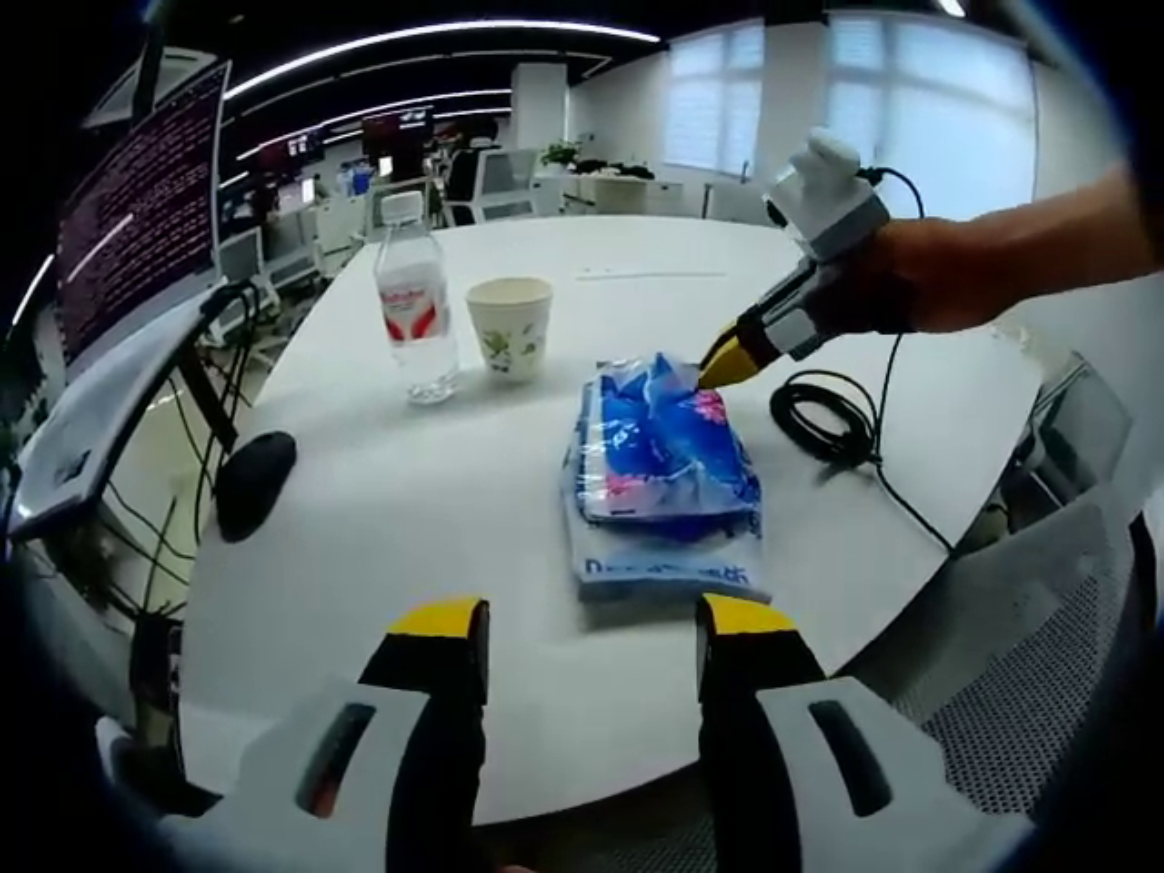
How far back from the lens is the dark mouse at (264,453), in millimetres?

221 mm

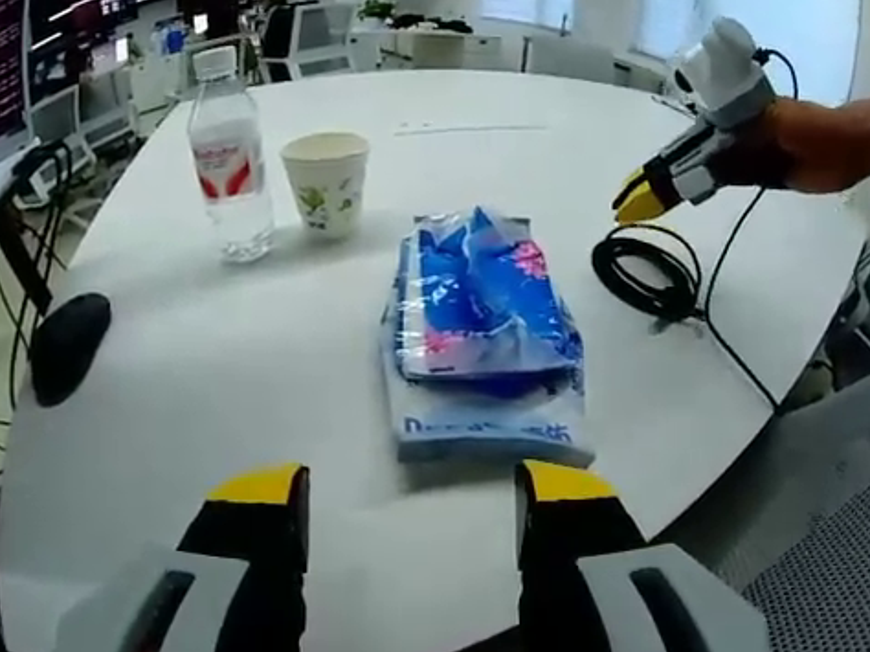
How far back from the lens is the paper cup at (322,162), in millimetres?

275 mm

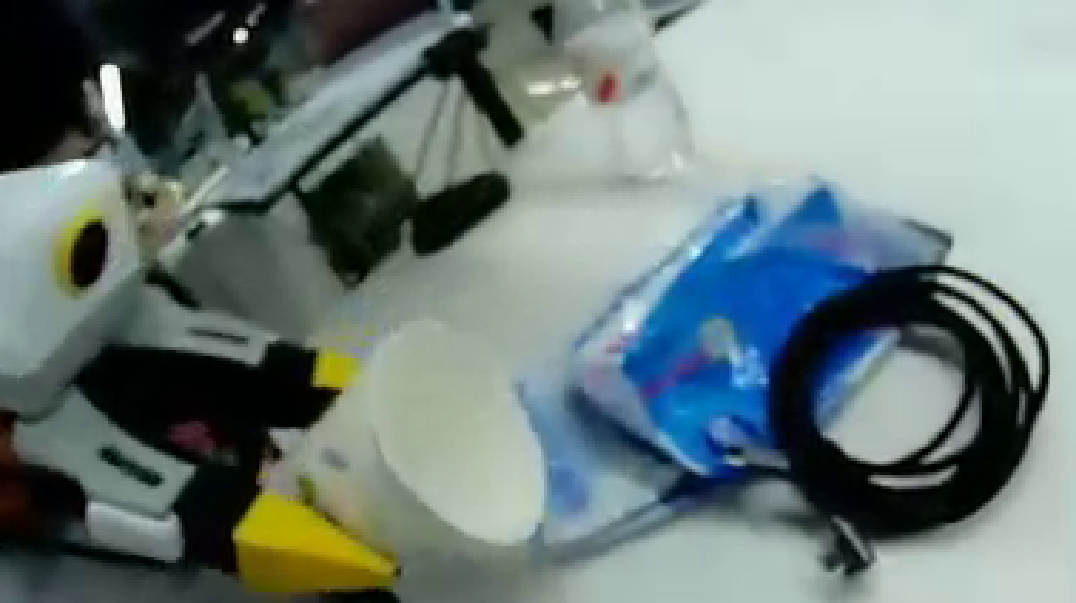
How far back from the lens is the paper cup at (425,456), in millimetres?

163 mm

